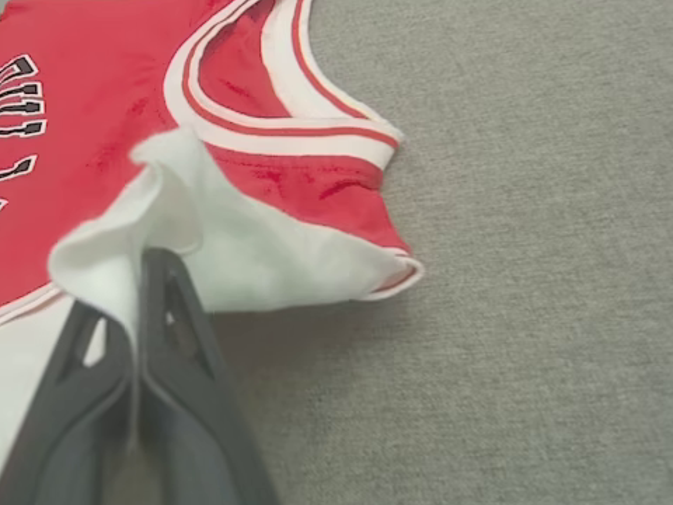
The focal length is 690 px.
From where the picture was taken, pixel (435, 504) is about 189 mm away.
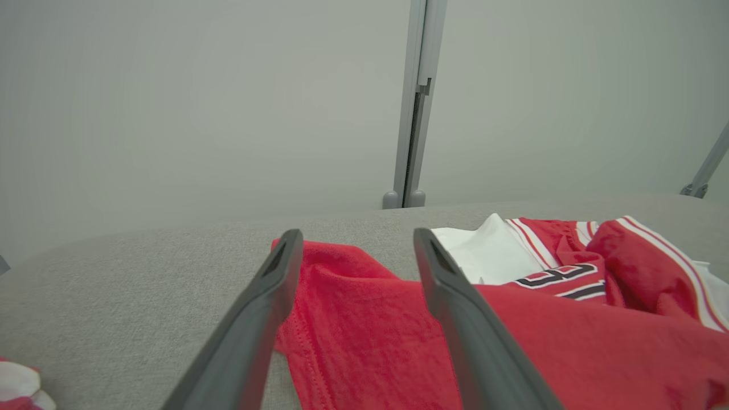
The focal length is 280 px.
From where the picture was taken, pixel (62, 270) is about 266 mm away.
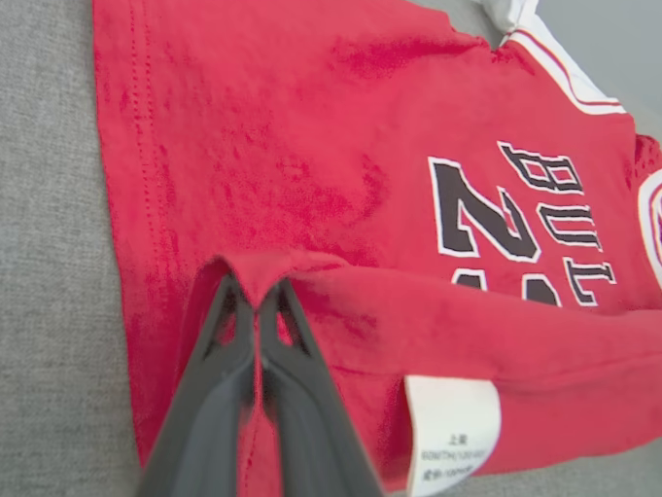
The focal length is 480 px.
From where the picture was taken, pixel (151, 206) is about 141 mm away.
